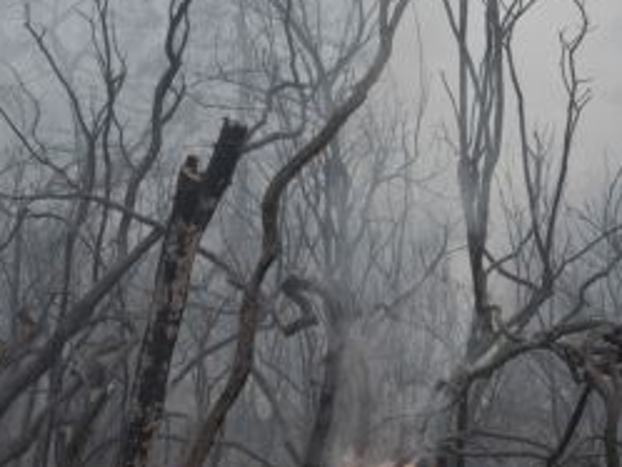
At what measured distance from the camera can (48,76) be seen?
36.0m

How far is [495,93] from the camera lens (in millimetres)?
7578

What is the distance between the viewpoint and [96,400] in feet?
19.2

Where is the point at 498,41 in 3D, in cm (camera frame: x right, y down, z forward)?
(130, -133, 689)

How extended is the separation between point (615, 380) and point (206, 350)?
375 centimetres

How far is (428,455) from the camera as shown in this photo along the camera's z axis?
5602 mm

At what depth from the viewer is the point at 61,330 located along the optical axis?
22.3 ft

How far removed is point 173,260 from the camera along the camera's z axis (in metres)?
3.91

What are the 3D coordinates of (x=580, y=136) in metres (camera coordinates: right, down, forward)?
(8.10, -2.92, 29.84)

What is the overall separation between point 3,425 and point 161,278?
9.54m

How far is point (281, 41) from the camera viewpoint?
3175cm

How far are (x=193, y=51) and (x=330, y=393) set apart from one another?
25655 mm

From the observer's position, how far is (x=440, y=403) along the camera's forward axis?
19.7ft

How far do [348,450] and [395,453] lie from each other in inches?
14.0

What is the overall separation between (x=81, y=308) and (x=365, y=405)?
1947 millimetres

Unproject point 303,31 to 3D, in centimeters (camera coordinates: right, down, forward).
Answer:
(-5, -173, 866)

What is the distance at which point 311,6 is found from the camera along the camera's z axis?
35.0m

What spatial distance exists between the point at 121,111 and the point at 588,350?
3089cm
